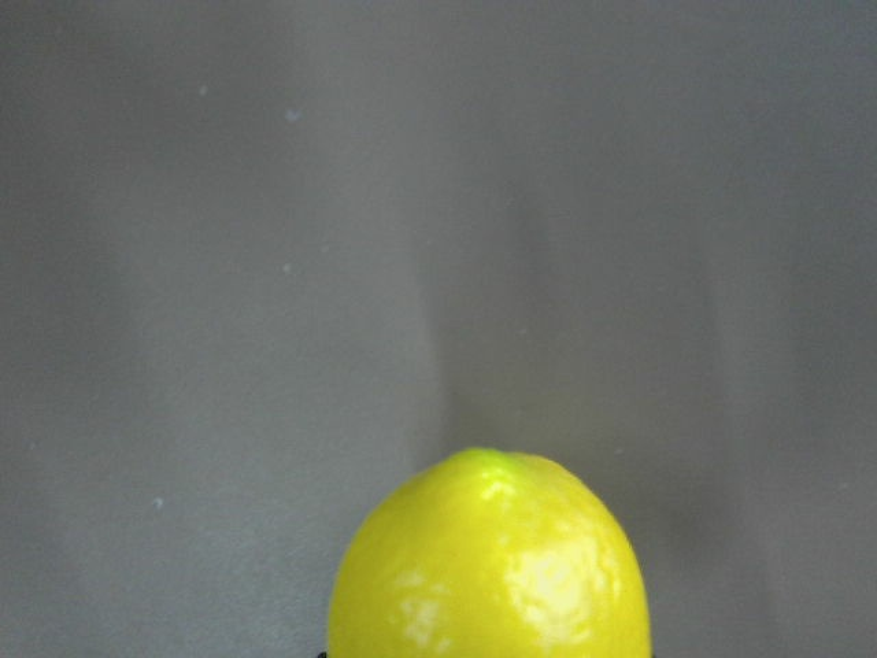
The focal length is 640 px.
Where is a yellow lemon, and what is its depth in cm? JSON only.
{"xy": [491, 555], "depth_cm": 11.8}
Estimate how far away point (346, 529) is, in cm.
17.9
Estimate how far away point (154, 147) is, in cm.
16.1
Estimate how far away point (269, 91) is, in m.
0.155
